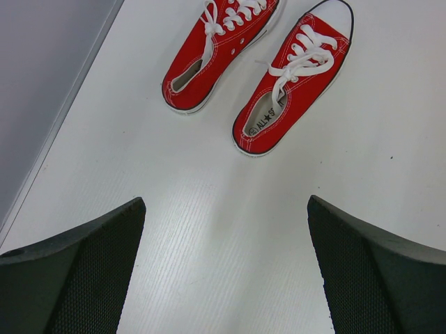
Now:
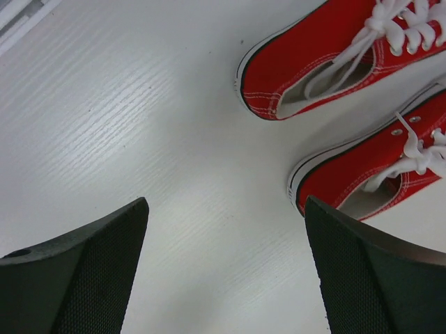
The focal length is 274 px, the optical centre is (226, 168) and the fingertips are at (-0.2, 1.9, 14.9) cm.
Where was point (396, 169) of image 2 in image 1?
[277, 86]
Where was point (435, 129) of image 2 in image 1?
[287, 56]
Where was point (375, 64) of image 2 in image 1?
[214, 44]
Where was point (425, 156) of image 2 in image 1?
[286, 70]
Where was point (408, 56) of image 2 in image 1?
[231, 32]
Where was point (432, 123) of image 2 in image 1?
[281, 54]
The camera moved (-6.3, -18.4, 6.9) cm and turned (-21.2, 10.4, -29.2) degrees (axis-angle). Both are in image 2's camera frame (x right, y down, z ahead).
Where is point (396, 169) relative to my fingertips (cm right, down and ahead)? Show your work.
Same point in image 1: (277, 86)
Lens distortion: small
Corrected for the turn = (277, 86) rotated by (21.2, -10.4, 29.2) degrees = (299, -3)
Parallax in y = -3 − 169 = -172 px
Pixels from centre = -3 − 168 = -171 px
Depth = (focal length × move down − pixels from centre × move ahead) / parallax = (274 × (-18.4) − (-171) × 6.9) / (-172) = (-5041.6 − (-1179.9)) / (-172) = -3861.7 / (-172) = 22.5 cm
Right of the camera = (x − centre x) × depth / focal length = (396 − 226) × 22.5 / 274 = 14.0 cm
Down from the camera = (y − centre y) × depth / focal length = (169 − 168) × 22.5 / 274 = 0.1 cm
Offset = (right, down, depth) − fingertips = (14.0, 0.1, 22.5) − (-0.2, 1.9, 14.9) = (14.2, -1.8, 7.6) cm
Between the fingers? no
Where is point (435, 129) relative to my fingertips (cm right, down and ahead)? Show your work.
Same point in image 1: (287, 56)
Lens distortion: small
Corrected for the turn = (287, 56) rotated by (21.2, -10.4, 29.2) degrees = (329, -31)
Parallax in y = -31 − 129 = -160 px
Pixels from centre = -31 − 168 = -199 px
Depth = (focal length × move down − pixels from centre × move ahead) / parallax = (274 × (-18.4) − (-199) × 6.9) / (-160) = (-5041.6 − (-1373.1)) / (-160) = -3668.5 / (-160) = 22.9 cm
Right of the camera ≈ 17.7 cm
Down from the camera ≈ -3.2 cm
Offset = (right, down, depth) − fingertips = (17.7, -3.2, 22.9) − (-0.2, 1.9, 14.9) = (17.9, -5.1, 8.0) cm
Between the fingers? no
